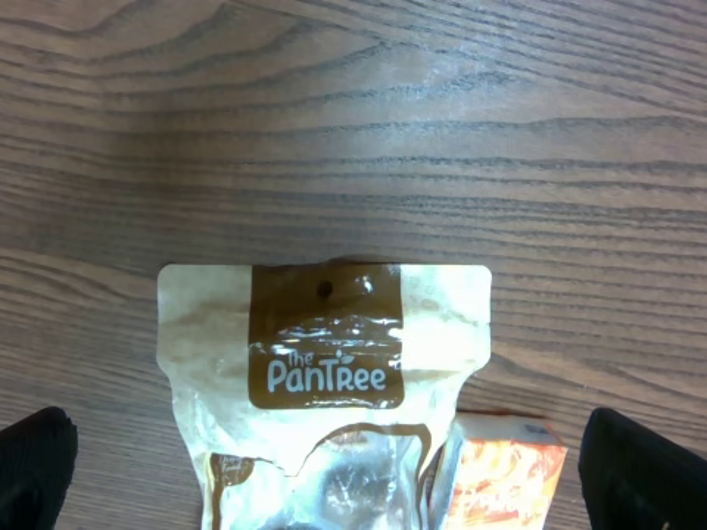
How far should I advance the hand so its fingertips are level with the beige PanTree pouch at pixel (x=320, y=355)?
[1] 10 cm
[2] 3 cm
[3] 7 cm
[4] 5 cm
[1]
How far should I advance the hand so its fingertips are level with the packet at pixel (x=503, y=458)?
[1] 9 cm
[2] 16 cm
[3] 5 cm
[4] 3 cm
[1]
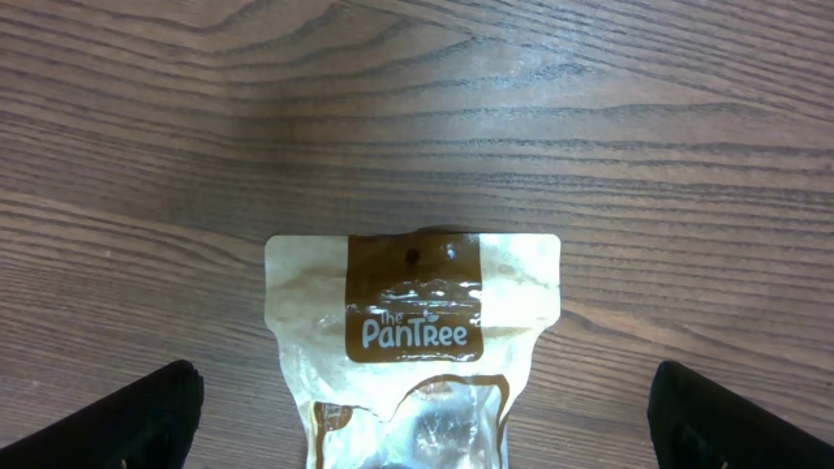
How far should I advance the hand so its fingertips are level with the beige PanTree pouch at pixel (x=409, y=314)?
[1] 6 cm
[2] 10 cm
[2]
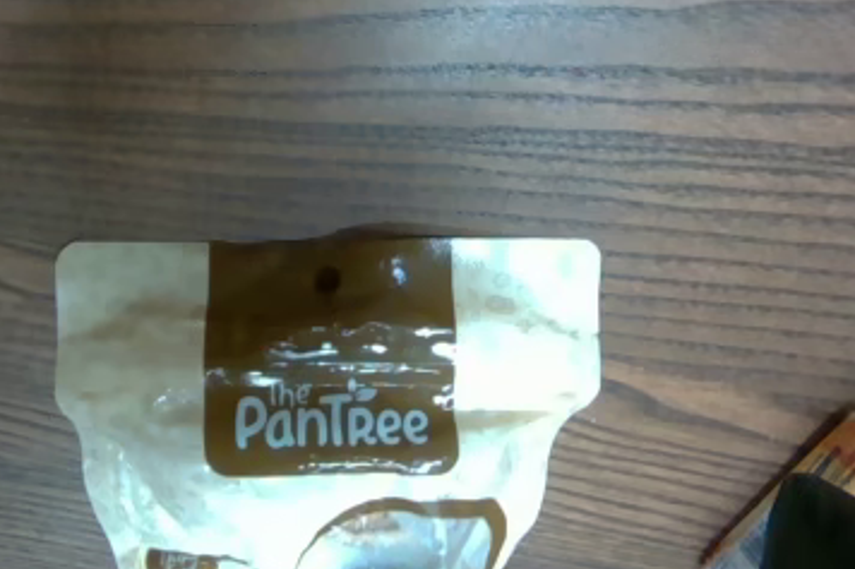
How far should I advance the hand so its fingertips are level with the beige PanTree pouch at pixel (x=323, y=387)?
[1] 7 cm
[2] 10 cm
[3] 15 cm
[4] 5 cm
[2]
